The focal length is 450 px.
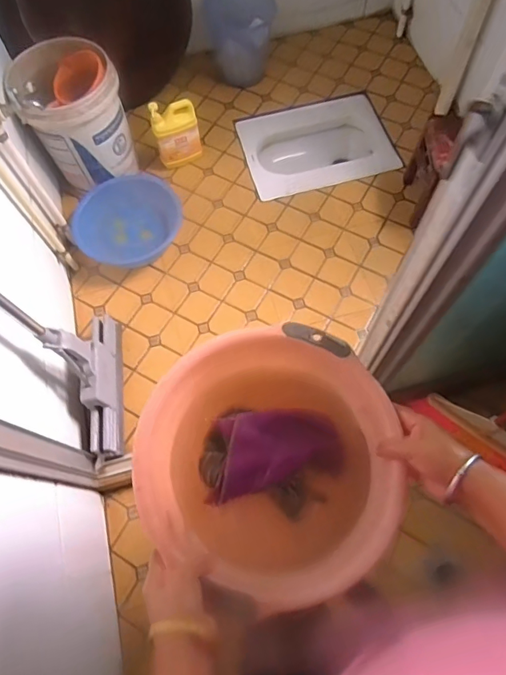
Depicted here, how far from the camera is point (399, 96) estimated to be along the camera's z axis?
178.1cm

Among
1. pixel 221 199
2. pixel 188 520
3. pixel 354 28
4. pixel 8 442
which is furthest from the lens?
pixel 354 28

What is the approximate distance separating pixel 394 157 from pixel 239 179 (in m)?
0.587

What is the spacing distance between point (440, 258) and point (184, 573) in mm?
439

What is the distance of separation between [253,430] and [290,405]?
0.064 m

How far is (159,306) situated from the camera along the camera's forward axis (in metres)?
1.422

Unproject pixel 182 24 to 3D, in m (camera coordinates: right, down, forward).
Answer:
(-0.254, -1.128, 1.612)

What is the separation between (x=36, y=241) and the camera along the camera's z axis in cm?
128.4

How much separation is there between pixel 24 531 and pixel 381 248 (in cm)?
124.3

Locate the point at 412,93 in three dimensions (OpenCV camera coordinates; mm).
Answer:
(635, -971, 1777)

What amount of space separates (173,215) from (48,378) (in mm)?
684

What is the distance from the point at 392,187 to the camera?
1604mm

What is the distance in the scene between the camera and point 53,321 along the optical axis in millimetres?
1371

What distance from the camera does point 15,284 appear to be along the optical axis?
3.954 feet

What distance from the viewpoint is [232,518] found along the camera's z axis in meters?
0.539

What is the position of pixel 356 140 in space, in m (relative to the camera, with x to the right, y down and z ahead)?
(0.410, -0.780, 1.768)

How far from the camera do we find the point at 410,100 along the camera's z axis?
1.763 m

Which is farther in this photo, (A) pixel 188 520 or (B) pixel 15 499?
(B) pixel 15 499

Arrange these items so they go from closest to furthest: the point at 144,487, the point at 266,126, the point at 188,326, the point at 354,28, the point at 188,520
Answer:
the point at 144,487 → the point at 188,520 → the point at 188,326 → the point at 266,126 → the point at 354,28

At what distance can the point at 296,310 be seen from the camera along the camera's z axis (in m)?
1.393

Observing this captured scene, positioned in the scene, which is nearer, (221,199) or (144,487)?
(144,487)

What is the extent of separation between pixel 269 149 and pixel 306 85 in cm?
37.8

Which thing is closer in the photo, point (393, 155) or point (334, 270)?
point (334, 270)
